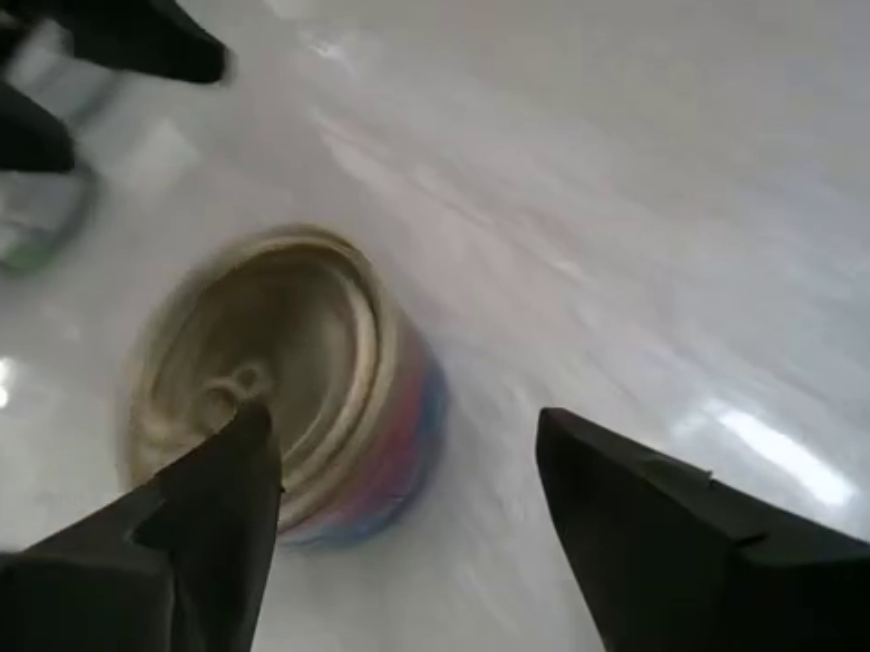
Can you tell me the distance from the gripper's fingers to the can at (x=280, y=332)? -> approximately 5.8 centimetres
